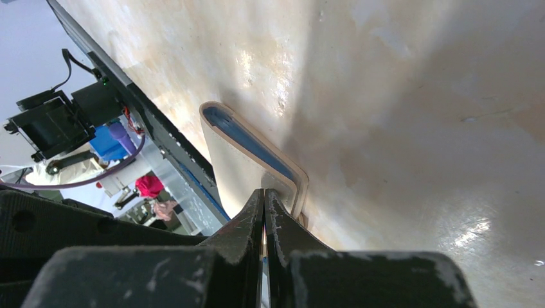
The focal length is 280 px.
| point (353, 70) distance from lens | 79 mm |
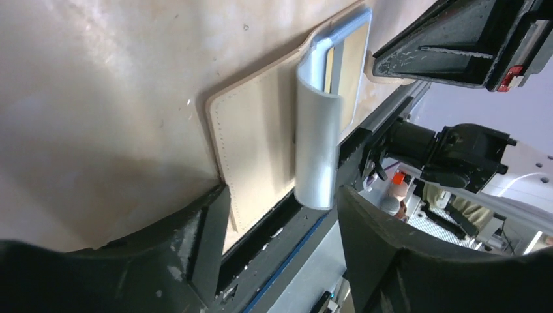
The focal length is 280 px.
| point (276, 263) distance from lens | 275 mm |
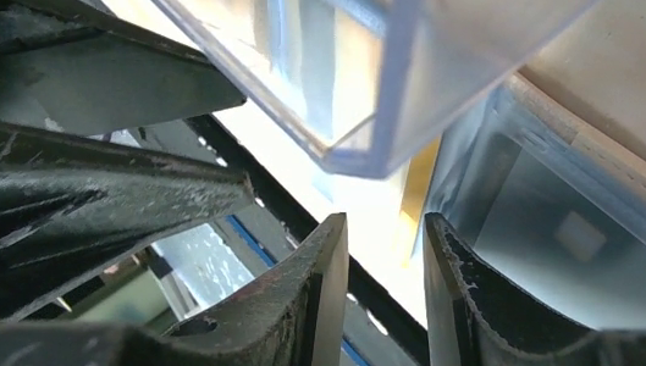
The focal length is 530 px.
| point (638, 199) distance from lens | 93 mm |
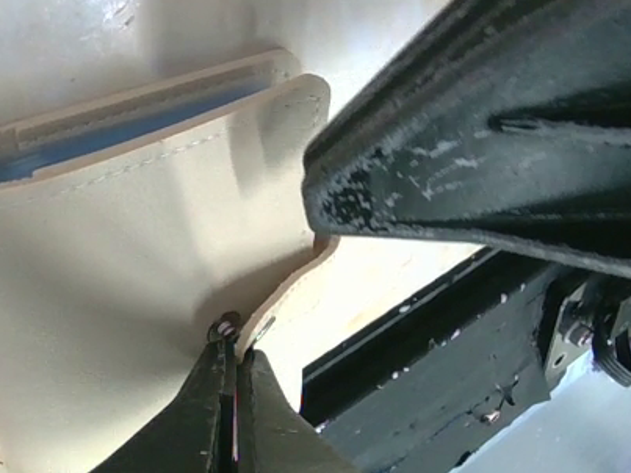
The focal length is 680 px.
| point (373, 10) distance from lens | 146 mm |
